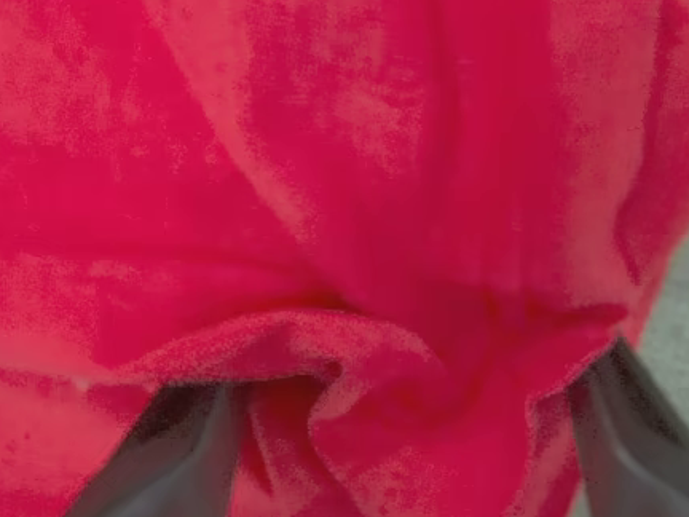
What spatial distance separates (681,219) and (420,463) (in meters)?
0.04

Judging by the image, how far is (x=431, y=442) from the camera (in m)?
0.10

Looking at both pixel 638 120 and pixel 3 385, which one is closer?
pixel 638 120

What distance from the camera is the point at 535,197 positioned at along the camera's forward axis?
0.09 m

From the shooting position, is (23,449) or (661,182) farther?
(23,449)

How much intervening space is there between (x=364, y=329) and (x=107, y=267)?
35 mm

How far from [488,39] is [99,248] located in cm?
5.6

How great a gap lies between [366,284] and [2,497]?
2.51 inches

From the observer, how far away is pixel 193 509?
8.4 cm

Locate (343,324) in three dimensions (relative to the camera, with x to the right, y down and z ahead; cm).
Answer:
(0.0, 0.8, 9.2)

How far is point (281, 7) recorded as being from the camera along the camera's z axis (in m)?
0.09

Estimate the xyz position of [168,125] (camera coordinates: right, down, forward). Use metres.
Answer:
(-0.022, -0.016, 0.099)

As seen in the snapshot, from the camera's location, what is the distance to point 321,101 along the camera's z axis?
0.294ft

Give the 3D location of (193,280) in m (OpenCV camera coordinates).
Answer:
(-0.019, 0.003, 0.101)

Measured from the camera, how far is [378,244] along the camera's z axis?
0.09 metres

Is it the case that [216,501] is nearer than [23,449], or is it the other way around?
[216,501]

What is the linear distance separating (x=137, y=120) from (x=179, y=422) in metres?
0.04

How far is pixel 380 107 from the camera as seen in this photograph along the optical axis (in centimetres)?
9.0

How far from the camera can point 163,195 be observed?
10.1 cm

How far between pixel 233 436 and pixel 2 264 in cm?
3.8

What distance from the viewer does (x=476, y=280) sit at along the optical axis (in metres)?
0.09
